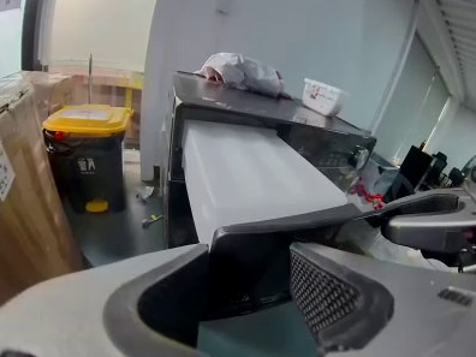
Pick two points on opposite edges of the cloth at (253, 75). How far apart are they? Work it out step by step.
True size ≈ 25.8 cm
Edges: (205, 62), (283, 83)
Size in pixels = √((283 - 205)² + (83 - 62)²) = 81 px
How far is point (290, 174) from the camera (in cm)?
20.4
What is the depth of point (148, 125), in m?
1.037
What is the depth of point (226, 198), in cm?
14.6
